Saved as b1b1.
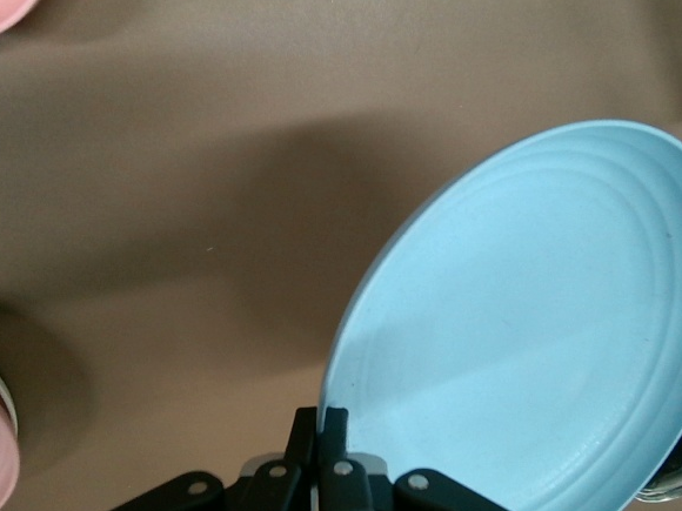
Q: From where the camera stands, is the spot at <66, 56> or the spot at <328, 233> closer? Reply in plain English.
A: It's the spot at <66, 56>.
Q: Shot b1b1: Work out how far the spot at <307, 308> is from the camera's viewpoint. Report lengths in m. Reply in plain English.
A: Its depth is about 0.387 meters.
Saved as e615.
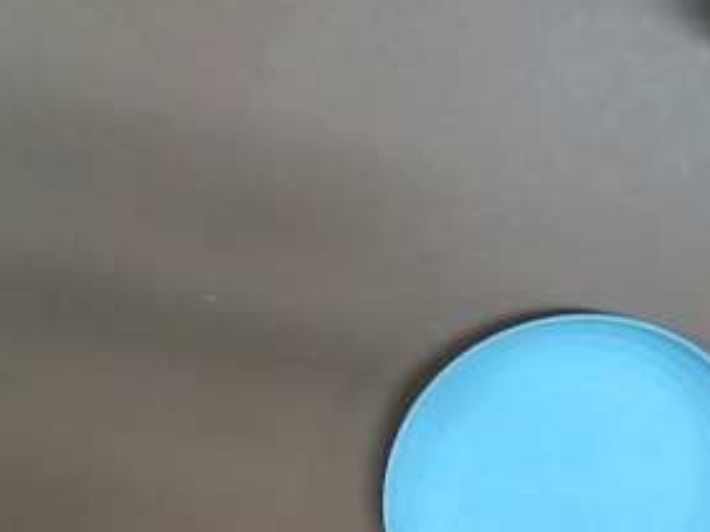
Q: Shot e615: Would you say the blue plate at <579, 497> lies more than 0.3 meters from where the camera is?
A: Yep
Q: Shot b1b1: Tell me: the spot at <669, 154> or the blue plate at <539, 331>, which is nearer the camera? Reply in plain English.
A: The nearer one is the spot at <669, 154>.
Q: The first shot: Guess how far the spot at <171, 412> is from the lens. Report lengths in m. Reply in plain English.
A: It's roughly 0.406 meters from the lens.
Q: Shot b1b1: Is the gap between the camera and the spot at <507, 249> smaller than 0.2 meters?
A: Yep
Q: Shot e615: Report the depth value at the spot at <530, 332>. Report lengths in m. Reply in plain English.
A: Approximately 0.483 meters.
